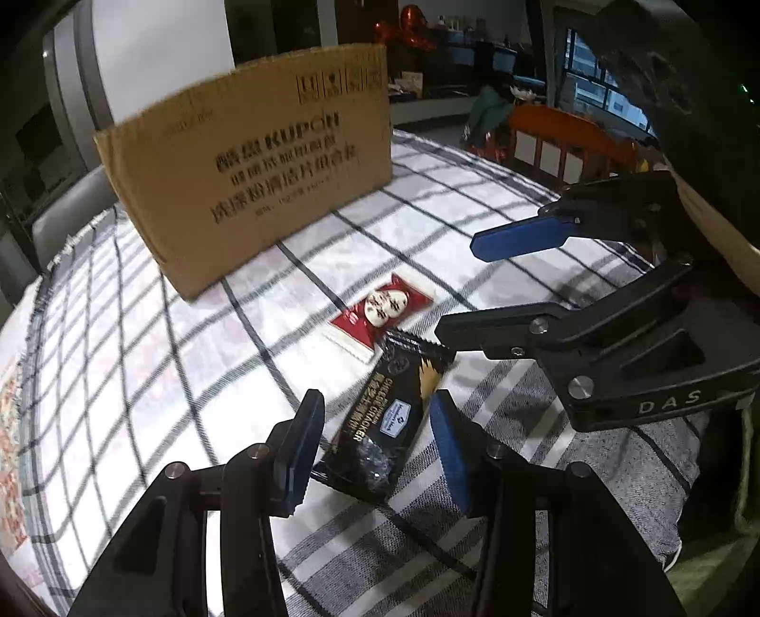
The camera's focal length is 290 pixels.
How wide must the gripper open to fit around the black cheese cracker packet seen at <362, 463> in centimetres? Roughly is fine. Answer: It measures about 3 centimeters.
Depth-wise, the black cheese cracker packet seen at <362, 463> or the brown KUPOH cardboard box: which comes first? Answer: Looks like the black cheese cracker packet.
